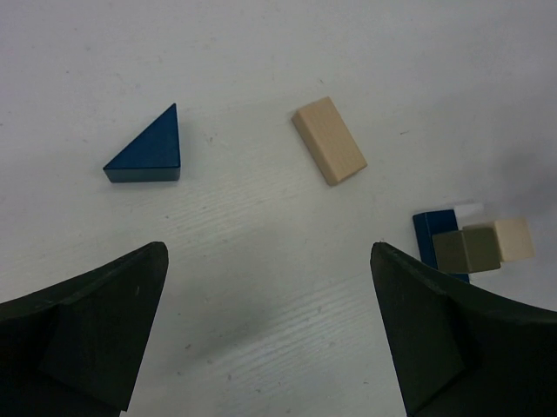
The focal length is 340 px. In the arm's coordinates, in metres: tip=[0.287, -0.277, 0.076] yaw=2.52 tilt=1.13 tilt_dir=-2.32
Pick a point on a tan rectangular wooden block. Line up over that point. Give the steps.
Tan rectangular wooden block: pixel (319, 125)
Spot straight below the gripper: (237, 280)
Gap right in the picture: about 0.052 m
Gap up in the picture: about 0.108 m
Picture right, in the arm's axes = (cos(yaw), sin(yaw)) = (cos(2.52), sin(2.52)) = (-0.813, 0.582)
Picture up, in the arm's axes = (-sin(yaw), cos(yaw)) = (-0.582, -0.813)
Move = gap right * picture right + gap up * picture up = 0.052 * (-0.813, 0.582) + 0.108 * (-0.582, -0.813) = (-0.105, -0.058) m
Goal = tip + move = (0.287, -0.277) + (-0.105, -0.058) = (0.182, -0.335) m
Length of the move = sqrt((-0.105)^2 + (-0.058)^2) = 0.120 m
Lined up before the move (within 0.02 m)? 0.120 >= 0.02, so no
